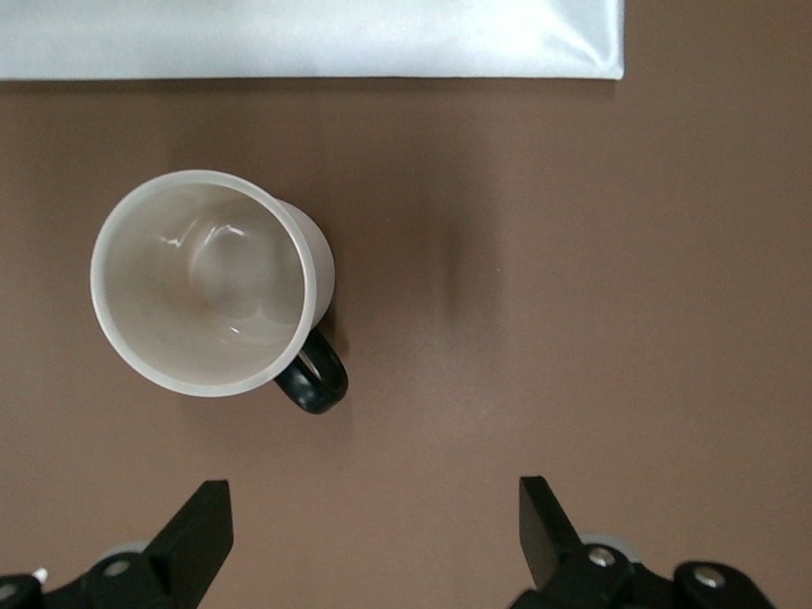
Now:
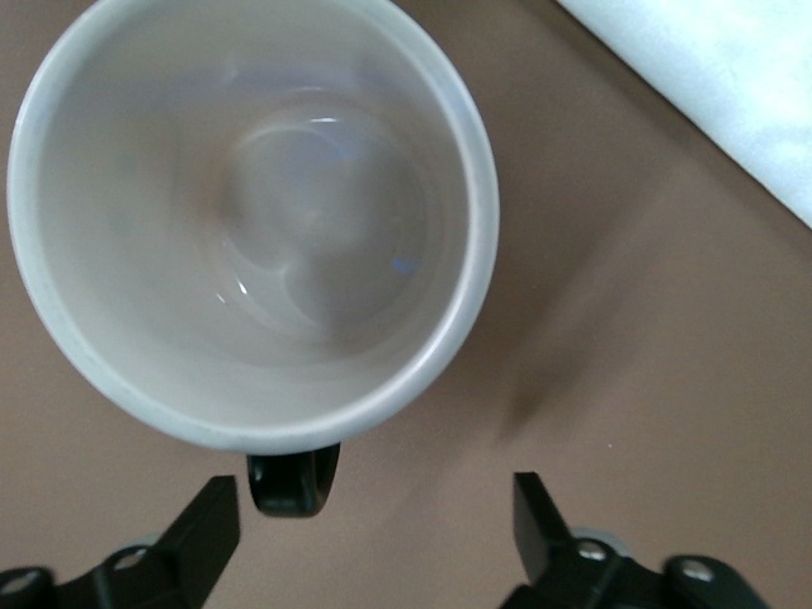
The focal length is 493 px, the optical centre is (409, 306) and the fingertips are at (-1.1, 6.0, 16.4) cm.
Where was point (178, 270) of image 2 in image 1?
[205, 343]
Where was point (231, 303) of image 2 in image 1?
[233, 341]
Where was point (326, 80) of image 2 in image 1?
[201, 209]
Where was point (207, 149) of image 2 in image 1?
[177, 278]
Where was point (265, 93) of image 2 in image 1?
[183, 234]
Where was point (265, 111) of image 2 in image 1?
[190, 242]
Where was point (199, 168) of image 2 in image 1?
[181, 291]
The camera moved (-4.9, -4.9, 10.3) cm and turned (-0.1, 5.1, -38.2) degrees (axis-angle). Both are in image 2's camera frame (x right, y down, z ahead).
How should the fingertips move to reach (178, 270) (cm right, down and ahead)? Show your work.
Match in image 1: (205, 343)
Lens distortion: small
Corrected for the turn = (205, 343) rotated by (0.1, -5.1, 38.2) degrees = (177, 190)
Shift in y = 190 - 270 = -80 px
Pixels from centre = 190 - 306 = -116 px
Depth = (focal length * move down - pixels from centre * move ahead) / shift = (493 * (-4.9) - (-116) * 10.3) / (-80) = (-2415.7 - (-1194.8)) / (-80) = -1220.9 / (-80) = 15.3 cm
Right of the camera = (x - centre x) * depth / focal length = (178 - 409) * 15.3 / 493 = -7.2 cm
Down from the camera = (y - centre y) * depth / focal length = (270 - 306) * 15.3 / 493 = -1.1 cm
From the fingertips = (right, down, depth) - fingertips = (-7.2, -1.1, 15.3) - (-1.1, 6.0, 16.4) = (-6.1, -7.1, -1.1) cm
Would closing now pinch that exact spot? no
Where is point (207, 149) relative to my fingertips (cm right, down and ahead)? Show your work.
Match in image 1: (177, 278)
Lens distortion: small
Corrected for the turn = (177, 278) rotated by (0.1, -5.1, 38.2) degrees = (196, 118)
Shift in y = 118 - 149 = -31 px
Pixels from centre = 118 - 306 = -188 px
Depth = (focal length * move down - pixels from centre * move ahead) / shift = (493 * (-4.9) - (-188) * 10.3) / (-31) = (-2415.7 - (-1936.4)) / (-31) = -479.3 / (-31) = 15.5 cm
Right of the camera = (x - centre x) * depth / focal length = (207 - 409) * 15.5 / 493 = -6.4 cm
Down from the camera = (y - centre y) * depth / focal length = (149 - 306) * 15.5 / 493 = -4.9 cm
From the fingertips = (right, down, depth) - fingertips = (-6.4, -4.9, 15.5) - (-1.1, 6.0, 16.4) = (-5.3, -10.9, -0.9) cm
Would closing now pinch that exact spot? no
